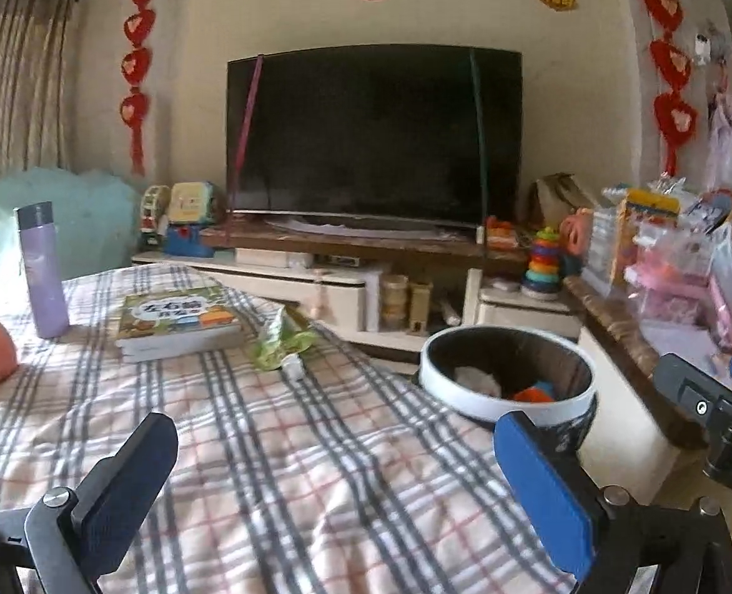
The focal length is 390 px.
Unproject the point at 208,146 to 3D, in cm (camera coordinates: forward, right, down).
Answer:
(174.9, -79.6, -78.2)

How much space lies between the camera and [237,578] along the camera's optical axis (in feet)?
0.558

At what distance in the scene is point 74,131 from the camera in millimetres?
1909

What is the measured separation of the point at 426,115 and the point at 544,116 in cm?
53.2

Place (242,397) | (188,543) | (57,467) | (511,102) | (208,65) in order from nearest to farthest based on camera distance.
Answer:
(188,543) → (57,467) → (242,397) → (511,102) → (208,65)

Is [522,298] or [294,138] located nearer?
[522,298]

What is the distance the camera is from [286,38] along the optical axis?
149.1 cm

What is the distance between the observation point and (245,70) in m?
1.369

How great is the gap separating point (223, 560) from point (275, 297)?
1303 mm

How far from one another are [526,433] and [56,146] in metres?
2.915

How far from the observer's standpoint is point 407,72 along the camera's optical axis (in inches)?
48.94

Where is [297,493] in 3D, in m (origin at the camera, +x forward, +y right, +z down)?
(0.245, -0.047, 0.140)

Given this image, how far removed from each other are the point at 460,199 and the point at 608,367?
2.714 feet

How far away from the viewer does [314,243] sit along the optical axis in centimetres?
137.0

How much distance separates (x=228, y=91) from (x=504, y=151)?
115.6 centimetres

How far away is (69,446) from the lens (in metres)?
0.240

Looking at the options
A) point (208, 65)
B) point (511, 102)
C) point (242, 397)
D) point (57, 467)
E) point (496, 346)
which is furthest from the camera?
point (208, 65)

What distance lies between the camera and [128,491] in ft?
0.225

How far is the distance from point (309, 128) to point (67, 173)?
5.196 feet

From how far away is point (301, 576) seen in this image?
177 millimetres

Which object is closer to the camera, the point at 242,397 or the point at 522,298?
the point at 242,397

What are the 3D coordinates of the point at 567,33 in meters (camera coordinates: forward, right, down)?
(1.198, 0.893, -1.132)
